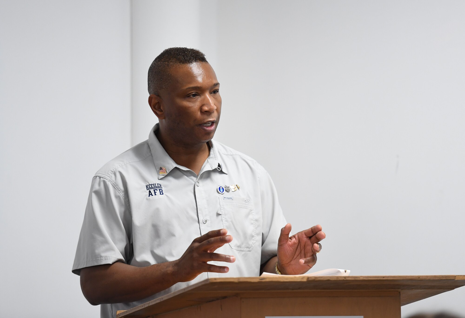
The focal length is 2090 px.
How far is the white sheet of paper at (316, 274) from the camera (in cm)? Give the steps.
Edge pixels: (263, 272), (350, 272)
Actual size ≈ 20.1 cm
Apparent size = 350 − 263 = 87 px
Distance = focal length × actual size ÷ apparent size = 2090 × 20.1 ÷ 87 = 482.9 cm
